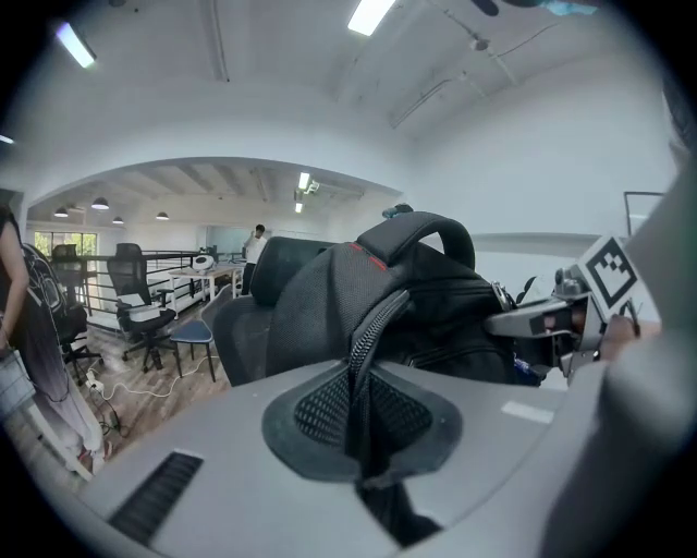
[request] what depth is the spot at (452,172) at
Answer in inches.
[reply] 60.7 inches
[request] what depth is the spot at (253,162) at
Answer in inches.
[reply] 60.0 inches
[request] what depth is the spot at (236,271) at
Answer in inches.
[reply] 130.1 inches
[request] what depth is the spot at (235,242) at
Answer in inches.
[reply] 176.3 inches
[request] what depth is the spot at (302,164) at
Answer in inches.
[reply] 64.5 inches
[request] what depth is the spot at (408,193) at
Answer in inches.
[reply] 85.2 inches
